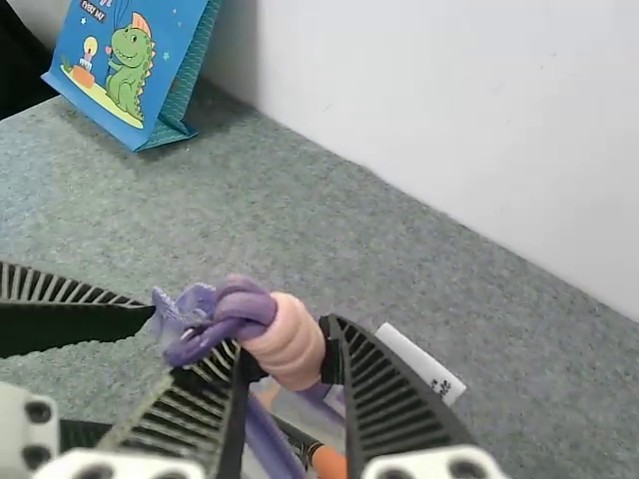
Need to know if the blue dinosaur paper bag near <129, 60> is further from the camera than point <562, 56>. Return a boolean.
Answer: True
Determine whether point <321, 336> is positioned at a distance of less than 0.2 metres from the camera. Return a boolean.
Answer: True
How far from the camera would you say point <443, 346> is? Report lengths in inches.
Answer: About 15.4 inches
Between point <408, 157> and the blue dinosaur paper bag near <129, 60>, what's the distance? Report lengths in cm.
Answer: About 32.7 centimetres
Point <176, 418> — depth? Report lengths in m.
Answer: About 0.088 metres
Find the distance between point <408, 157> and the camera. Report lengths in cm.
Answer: About 48.7 centimetres
